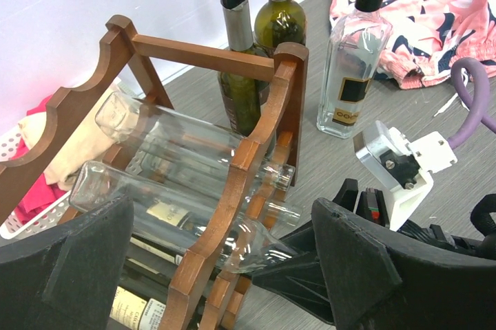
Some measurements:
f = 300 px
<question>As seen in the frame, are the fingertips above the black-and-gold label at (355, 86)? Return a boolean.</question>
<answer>False</answer>
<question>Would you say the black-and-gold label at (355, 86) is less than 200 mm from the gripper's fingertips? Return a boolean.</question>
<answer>False</answer>
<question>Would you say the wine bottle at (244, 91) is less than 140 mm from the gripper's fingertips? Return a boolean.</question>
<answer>False</answer>
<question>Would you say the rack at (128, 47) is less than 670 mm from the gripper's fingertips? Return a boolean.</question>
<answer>True</answer>
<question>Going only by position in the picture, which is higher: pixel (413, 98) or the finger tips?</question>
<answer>Pixel (413, 98)</answer>
